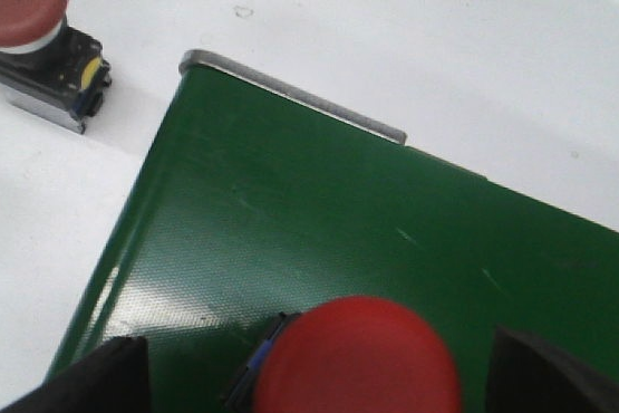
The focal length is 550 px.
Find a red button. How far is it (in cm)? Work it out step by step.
Pixel: (358, 407)
Opposite edges: (253, 412), (460, 412)
Apparent size = 460 - 253 = 207 px
True size ≈ 4.0 cm
Depth = focal length × true size / apparent size = 550 × 4.0 / 207 = 10.6 cm
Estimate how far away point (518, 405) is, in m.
0.104
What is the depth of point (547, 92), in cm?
29.5
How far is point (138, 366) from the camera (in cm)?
10.7
